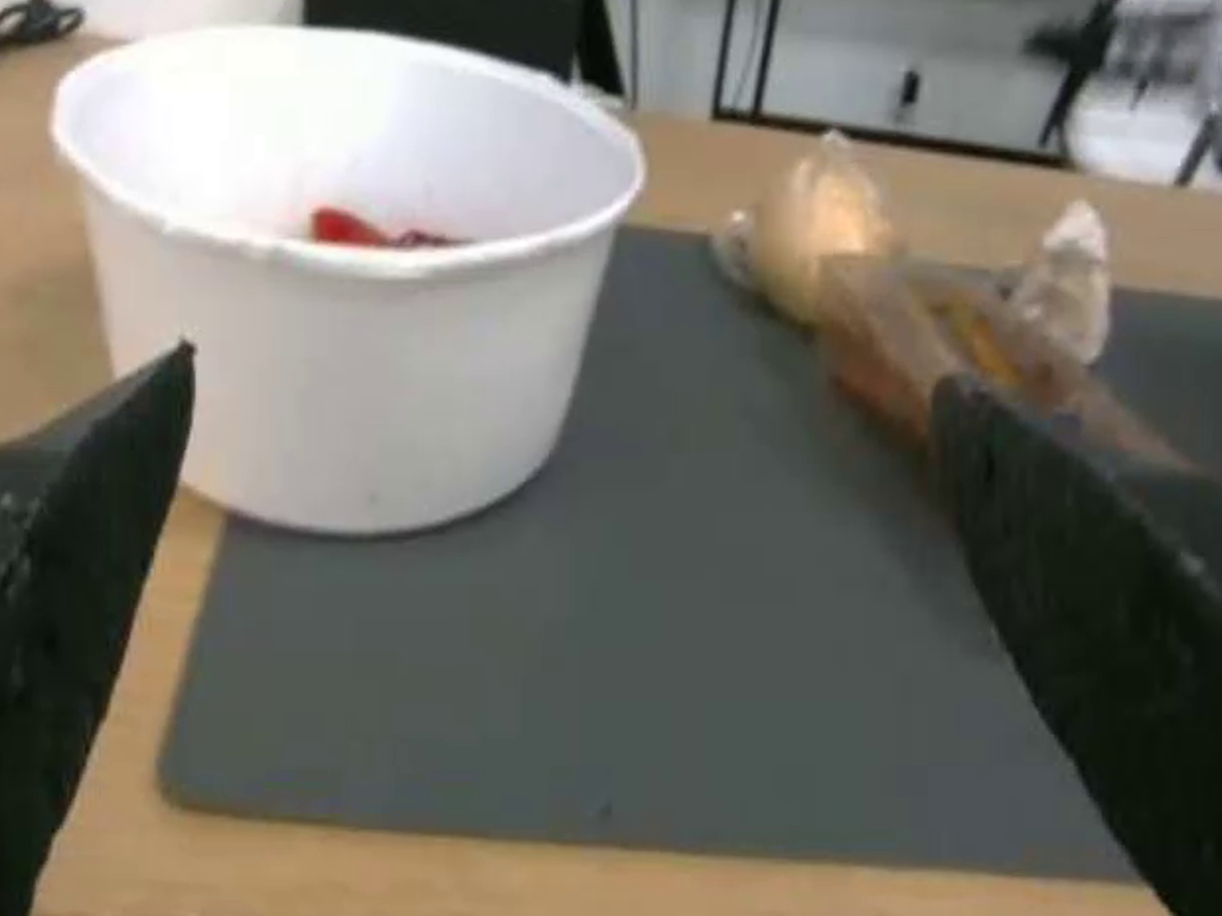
Can you estimate how wide the bowl actually is?
[A] 381 mm
[B] 88 mm
[C] 183 mm
[D] 42 mm
-> [C]
how far away is the bowl from the camera in this shot
[A] 156 mm
[B] 289 mm
[C] 985 mm
[D] 533 mm
-> [B]
